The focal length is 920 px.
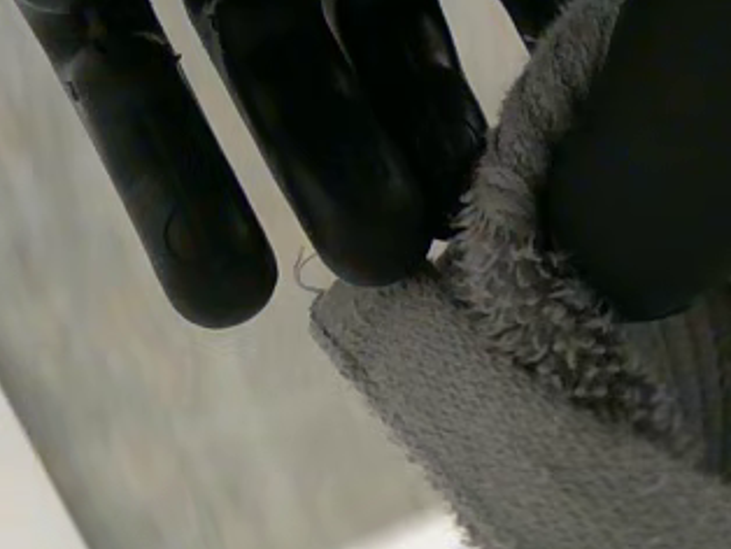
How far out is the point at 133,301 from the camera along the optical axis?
685mm

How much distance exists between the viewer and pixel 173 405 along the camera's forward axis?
0.691 meters

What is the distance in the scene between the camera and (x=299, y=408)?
2.259ft

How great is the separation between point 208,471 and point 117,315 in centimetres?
13.2

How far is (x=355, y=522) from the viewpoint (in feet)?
2.278

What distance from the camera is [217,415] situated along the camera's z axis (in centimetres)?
69.0

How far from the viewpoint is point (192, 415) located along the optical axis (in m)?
0.691

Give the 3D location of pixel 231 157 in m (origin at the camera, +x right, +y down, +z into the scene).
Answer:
(-0.094, -0.084, 0.674)

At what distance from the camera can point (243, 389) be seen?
27.11 inches

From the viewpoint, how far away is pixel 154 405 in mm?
691

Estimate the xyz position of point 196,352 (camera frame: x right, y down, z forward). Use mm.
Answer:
(-121, 57, 687)

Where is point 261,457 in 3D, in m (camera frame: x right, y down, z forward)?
(-0.075, 0.136, 0.692)

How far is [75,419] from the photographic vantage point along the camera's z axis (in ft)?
2.274

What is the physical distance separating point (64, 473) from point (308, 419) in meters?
0.181
